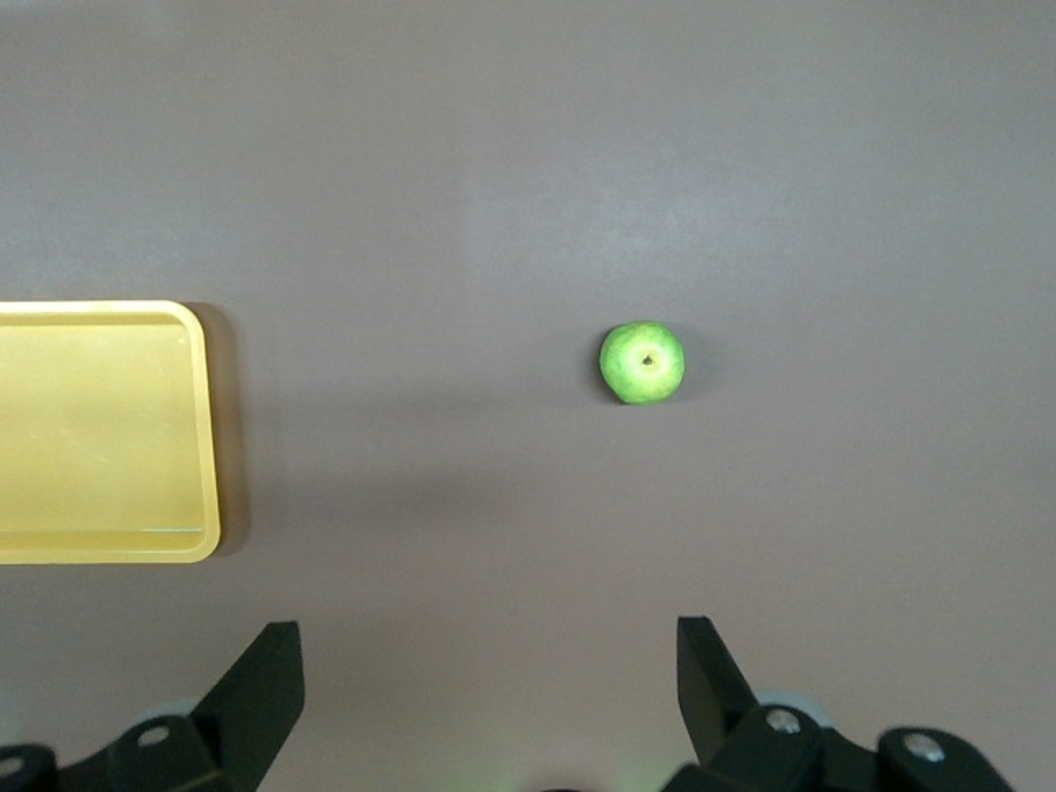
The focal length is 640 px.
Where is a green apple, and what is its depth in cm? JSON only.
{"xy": [644, 358], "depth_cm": 56.9}
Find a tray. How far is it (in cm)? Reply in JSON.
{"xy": [108, 469], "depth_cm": 65.6}
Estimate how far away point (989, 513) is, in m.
0.650
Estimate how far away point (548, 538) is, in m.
0.662
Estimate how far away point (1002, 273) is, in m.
0.612
